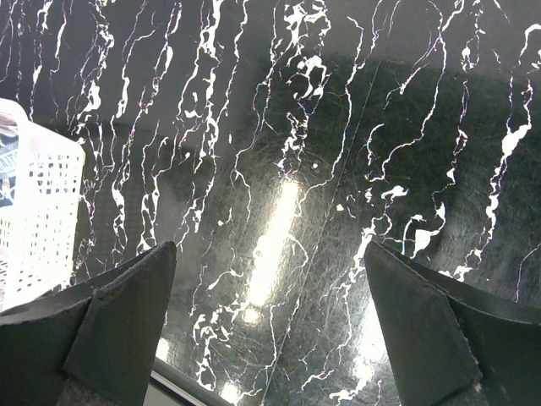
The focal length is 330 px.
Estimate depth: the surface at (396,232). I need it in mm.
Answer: 308 mm
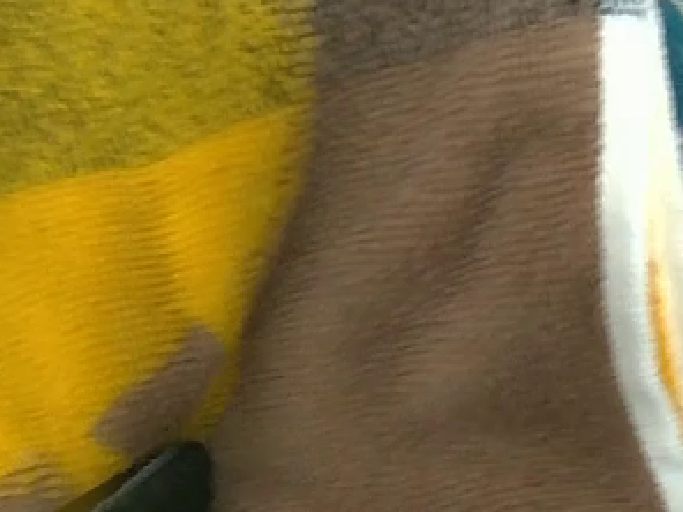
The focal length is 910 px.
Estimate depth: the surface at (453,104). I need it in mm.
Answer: 127 mm
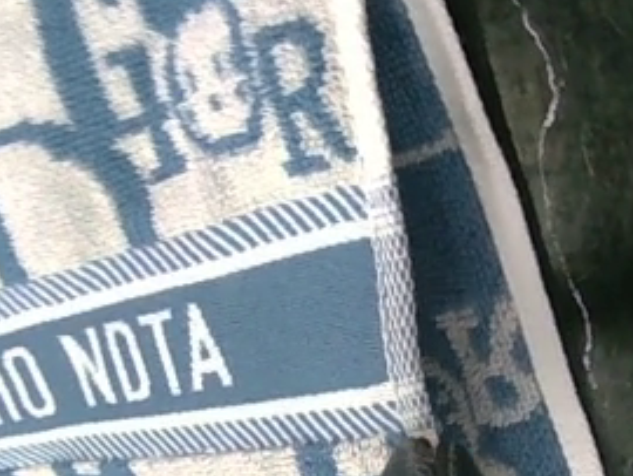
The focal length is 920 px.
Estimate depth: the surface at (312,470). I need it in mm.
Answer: 192 mm
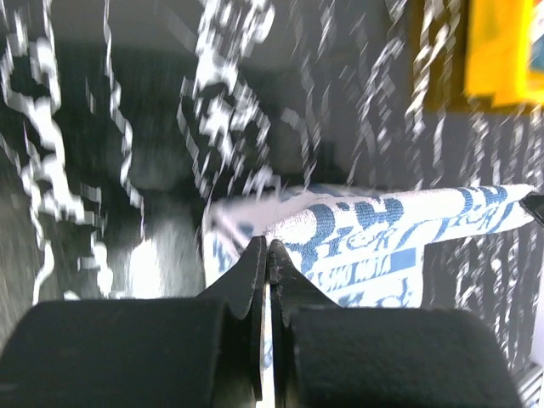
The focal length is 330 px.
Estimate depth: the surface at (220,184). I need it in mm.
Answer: 228 mm
